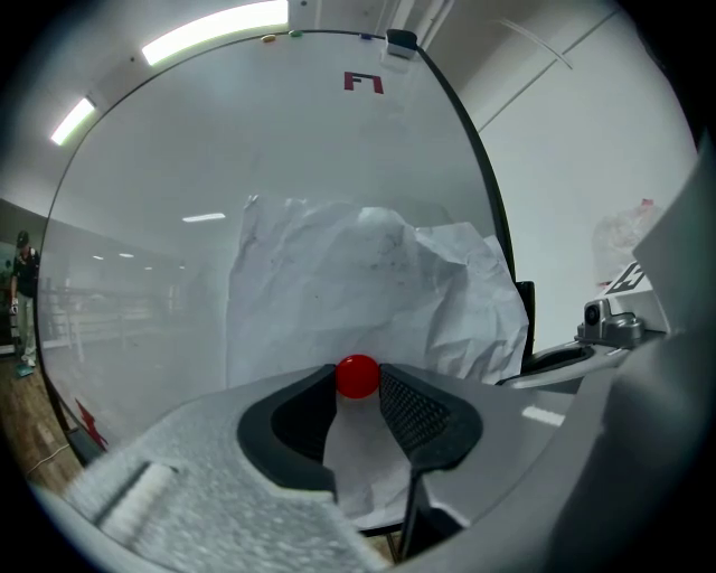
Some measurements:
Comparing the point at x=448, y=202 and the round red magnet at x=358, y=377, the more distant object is the point at x=448, y=202.
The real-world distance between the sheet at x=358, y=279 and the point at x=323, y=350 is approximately 5.0 centimetres.
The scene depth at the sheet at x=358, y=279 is 10.5 centimetres.
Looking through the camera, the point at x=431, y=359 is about 10.6 centimetres away.
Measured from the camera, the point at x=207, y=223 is 9.4 centimetres away.
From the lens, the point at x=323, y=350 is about 9.9 centimetres away.
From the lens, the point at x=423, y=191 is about 12.5 centimetres away.
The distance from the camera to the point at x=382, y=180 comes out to 11.9 centimetres.
